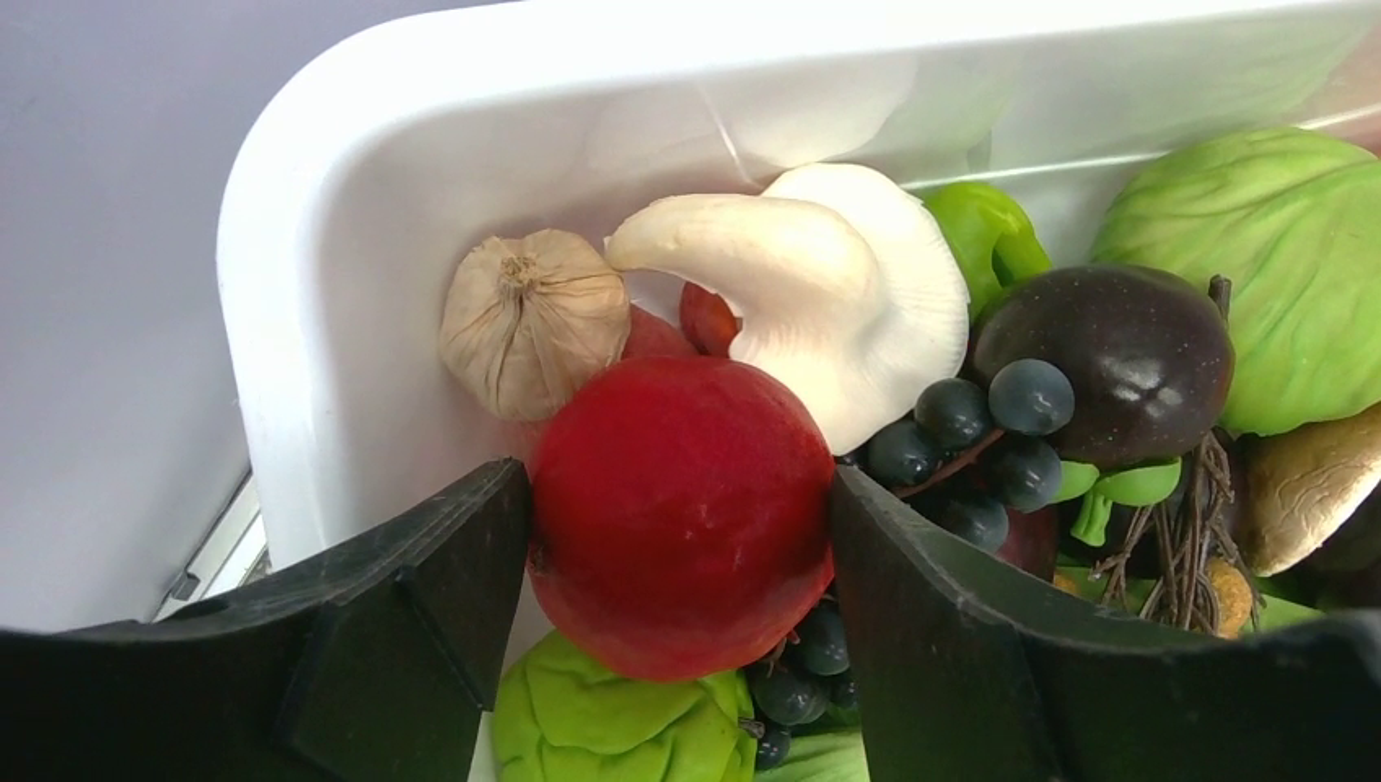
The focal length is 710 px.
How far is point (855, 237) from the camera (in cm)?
17.7
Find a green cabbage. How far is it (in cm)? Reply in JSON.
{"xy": [1253, 207], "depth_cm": 20.0}
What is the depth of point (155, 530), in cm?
26.6
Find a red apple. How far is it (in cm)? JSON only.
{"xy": [683, 463], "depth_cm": 13.1}
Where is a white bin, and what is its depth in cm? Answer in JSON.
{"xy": [510, 118], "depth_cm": 12.9}
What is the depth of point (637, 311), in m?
0.202
